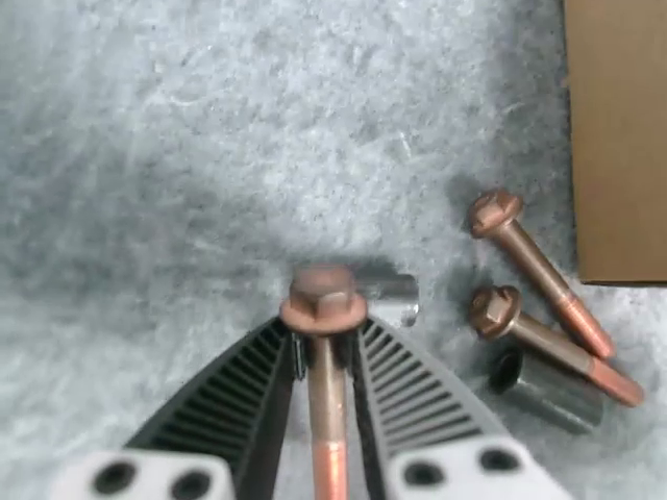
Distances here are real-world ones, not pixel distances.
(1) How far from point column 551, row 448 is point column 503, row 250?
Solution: I get 7.3 cm.
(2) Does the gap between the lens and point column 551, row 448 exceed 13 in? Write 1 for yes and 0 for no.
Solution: 0
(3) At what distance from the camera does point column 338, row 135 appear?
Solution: Maybe 16.4 cm.
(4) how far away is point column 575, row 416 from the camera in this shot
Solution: The depth is 15.7 cm.
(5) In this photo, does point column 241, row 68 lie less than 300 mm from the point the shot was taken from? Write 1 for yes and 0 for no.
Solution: 1
